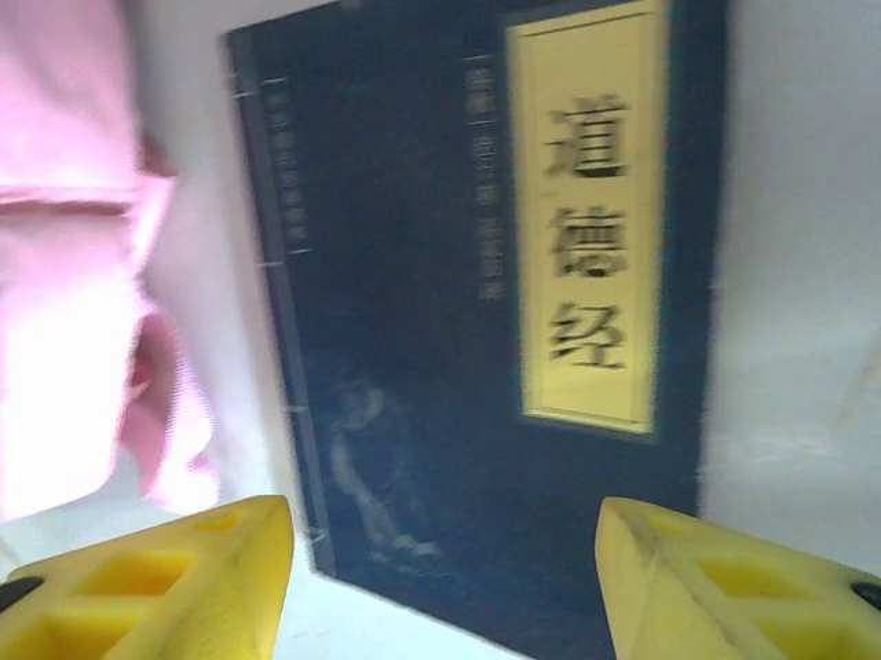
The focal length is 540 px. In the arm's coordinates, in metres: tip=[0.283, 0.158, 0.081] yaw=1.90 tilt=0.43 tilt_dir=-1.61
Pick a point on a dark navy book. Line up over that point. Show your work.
Dark navy book: at (487, 182)
Going straight down, the gripper lands at: (529, 398)
Error right in the image ≈ -0.013 m
Error up in the image ≈ 0.055 m
Image right, in the arm's axes = (cos(yaw), sin(yaw)) = (cos(1.90), sin(1.90)) = (-0.323, 0.946)
Image up, in the arm's axes = (-sin(yaw), cos(yaw)) = (-0.946, -0.323)
Move = error right × image right + error up × image up = -0.013 × (-0.323, 0.946) + 0.055 × (-0.946, -0.323) = (-0.048, -0.030) m
New position = tip + move = (0.283, 0.158) + (-0.048, -0.030) = (0.235, 0.128) m
Length of the move = √((-0.048)² + (-0.030)²) = 0.057 m
Lined up to begin with (within 0.02 m)? 0.057 ≥ 0.02, so no
